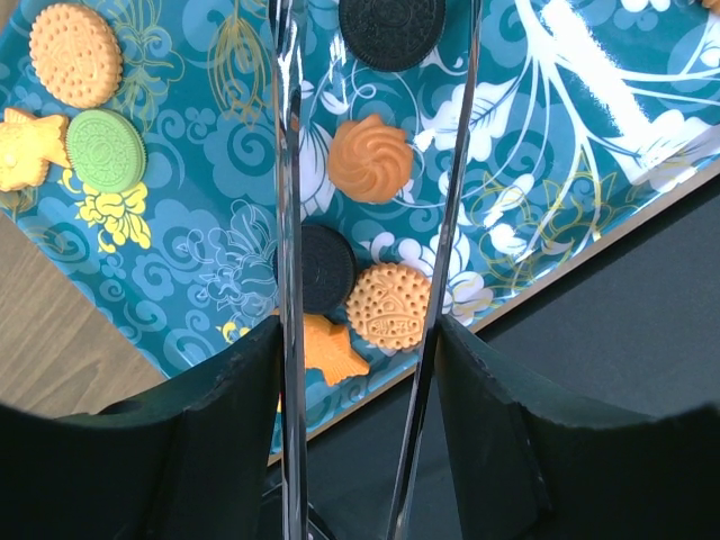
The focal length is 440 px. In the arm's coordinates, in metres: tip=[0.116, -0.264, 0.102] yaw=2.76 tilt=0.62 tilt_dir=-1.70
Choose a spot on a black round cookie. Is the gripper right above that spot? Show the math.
Black round cookie: pixel (390, 34)
Where the gripper would land: (387, 265)
Error right in the image ≈ 0.002 m
Error up in the image ≈ 0.104 m
Image right, in the arm's axes = (cos(yaw), sin(yaw)) = (cos(2.76), sin(2.76)) = (-0.928, 0.372)
Image up, in the arm's axes = (-sin(yaw), cos(yaw)) = (-0.372, -0.928)
Move = error right * image right + error up * image up = 0.002 * (-0.928, 0.372) + 0.104 * (-0.372, -0.928) = (-0.041, -0.096) m
New position = tip + move = (0.116, -0.264) + (-0.041, -0.096) = (0.075, -0.360) m
Distance to move = sqrt((-0.041)^2 + (-0.096)^2) = 0.104 m
Lined up (within 0.02 m)? 0.104 >= 0.02, so no
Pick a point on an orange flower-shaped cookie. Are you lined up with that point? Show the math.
Orange flower-shaped cookie: pixel (371, 154)
Where the gripper would land: (387, 265)
Error right in the image ≈ -0.006 m
Error up in the image ≈ 0.053 m
Image right, in the arm's axes = (cos(yaw), sin(yaw)) = (cos(2.76), sin(2.76)) = (-0.928, 0.372)
Image up, in the arm's axes = (-sin(yaw), cos(yaw)) = (-0.372, -0.928)
Move = error right * image right + error up * image up = -0.006 * (-0.928, 0.372) + 0.053 * (-0.372, -0.928) = (-0.014, -0.051) m
New position = tip + move = (0.116, -0.264) + (-0.014, -0.051) = (0.102, -0.315) m
Distance to move = sqrt((-0.014)^2 + (-0.051)^2) = 0.053 m
Lined up (within 0.02 m)? 0.053 >= 0.02, so no
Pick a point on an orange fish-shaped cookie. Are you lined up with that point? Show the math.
Orange fish-shaped cookie: pixel (30, 141)
Where the gripper would land: (387, 265)
Error right in the image ≈ -0.194 m
Error up in the image ≈ 0.063 m
Image right, in the arm's axes = (cos(yaw), sin(yaw)) = (cos(2.76), sin(2.76)) = (-0.928, 0.372)
Image up, in the arm's axes = (-sin(yaw), cos(yaw)) = (-0.372, -0.928)
Move = error right * image right + error up * image up = -0.194 * (-0.928, 0.372) + 0.063 * (-0.372, -0.928) = (0.157, -0.131) m
New position = tip + move = (0.116, -0.264) + (0.157, -0.131) = (0.273, -0.395) m
Distance to move = sqrt(0.157^2 + (-0.131)^2) = 0.204 m
Lined up (within 0.02 m)? 0.204 >= 0.02, so no
